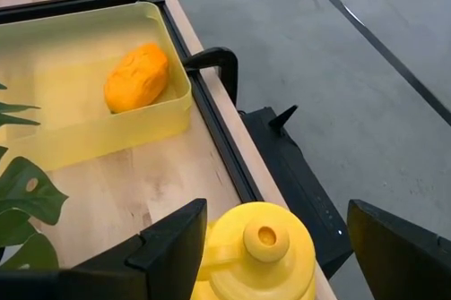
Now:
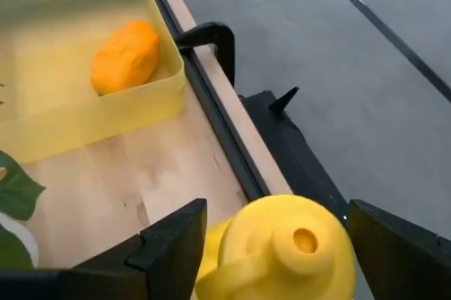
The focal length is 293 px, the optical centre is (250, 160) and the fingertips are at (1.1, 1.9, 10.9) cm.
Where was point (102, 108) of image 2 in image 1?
[114, 125]
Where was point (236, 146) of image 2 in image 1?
[236, 162]
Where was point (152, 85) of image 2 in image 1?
[161, 105]
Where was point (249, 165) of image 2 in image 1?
[248, 180]
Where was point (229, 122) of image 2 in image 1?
[230, 139]
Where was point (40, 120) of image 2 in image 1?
[57, 135]
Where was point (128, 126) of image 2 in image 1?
[137, 141]
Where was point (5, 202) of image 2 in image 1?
[37, 209]
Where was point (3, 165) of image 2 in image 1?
[35, 176]
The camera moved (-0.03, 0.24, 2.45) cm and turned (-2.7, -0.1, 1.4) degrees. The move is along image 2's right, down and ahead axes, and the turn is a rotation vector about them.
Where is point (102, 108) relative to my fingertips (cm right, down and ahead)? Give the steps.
Match in image 1: (114, 125)
Lens distortion: small
With the camera's turn undone = (114, 125) rotated by (2.7, 0.1, -1.4) degrees = (113, 114)
Disparity in x = 113 - 102 = 11 px
Pixels from centre = 113 - 250 = -137 px
Depth = (focal length · move right - pixels from centre · move ahead) / disparity = (293 · (-0.03) - (-137) · 2.45) / 11 = (-8.79 - (-335.65)) / 11 = 326.86 / 11 = 29.7 cm
Right of the camera = (x - centre x) · depth / focal length = (102 - 250) · 29.7 / 293 = -15.0 cm
Down from the camera = (y - centre y) · depth / focal length = (108 - 160) · 29.7 / 293 = -5.3 cm
Offset = (right, down, depth) - fingertips = (-15.0, -5.3, 29.7) - (1.1, 1.9, 10.9) = (-16.1, -7.2, 18.8) cm
Would closing now pinch that exact spot? no
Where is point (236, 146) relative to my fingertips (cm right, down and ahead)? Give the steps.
Match in image 1: (236, 162)
Lens distortion: small
With the camera's turn undone = (236, 162) rotated by (2.7, 0.1, -1.4) degrees = (236, 149)
Disparity in y = 149 - 146 = 3 px, too small to triangulate
Depth ≈ 31.0 cm
Right of the camera = (x - centre x) · depth / focal length = (236 - 250) · 31.0 / 293 = -1.5 cm
Down from the camera = (y - centre y) · depth / focal length = (146 - 160) · 31.0 / 293 = -1.5 cm
Offset = (right, down, depth) - fingertips = (-1.5, -1.5, 31.0) - (1.1, 1.9, 10.9) = (-2.6, -3.4, 20.1) cm
Would closing now pinch that exact spot? no
